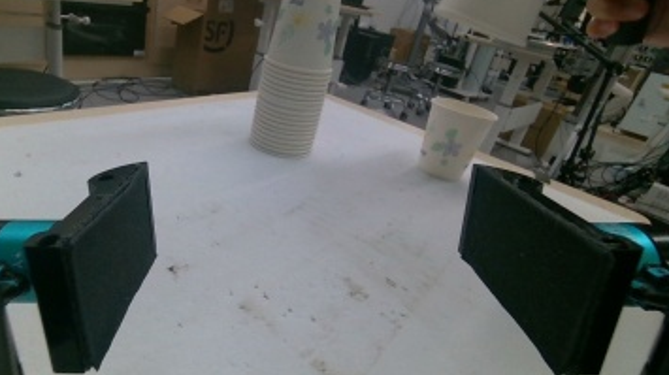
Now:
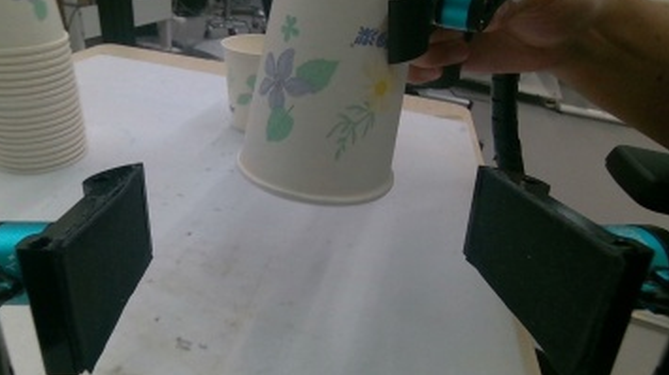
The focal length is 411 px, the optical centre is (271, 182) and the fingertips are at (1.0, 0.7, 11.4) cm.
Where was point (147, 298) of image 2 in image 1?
[363, 250]
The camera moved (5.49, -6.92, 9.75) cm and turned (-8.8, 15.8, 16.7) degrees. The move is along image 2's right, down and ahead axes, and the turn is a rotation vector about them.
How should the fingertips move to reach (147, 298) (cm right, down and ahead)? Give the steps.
In image 1: (363, 250)
Lens distortion: small
Corrected for the turn = (363, 250) rotated by (8.8, -15.8, -16.7) degrees = (255, 174)
Shift in y = 174 - 298 = -124 px
Pixels from centre = 174 - 182 = -8 px
Depth = (focal length * move down - pixels from centre * move ahead) / shift = (411 * (-6.92) - (-8) * 9.75) / (-124) = (-2844.12 - (-78)) / (-124) = -2766.12 / (-124) = 22.3 cm
Right of the camera = (x - centre x) * depth / focal length = (147 - 271) * 22.3 / 411 = -6.7 cm
Down from the camera = (y - centre y) * depth / focal length = (298 - 182) * 22.3 / 411 = 6.3 cm
From the fingertips = (right, down, depth) - fingertips = (-6.7, 6.3, 22.3) - (1.0, 0.7, 11.4) = (-7.7, 5.6, 10.9) cm
Would closing now pinch that exact spot? no
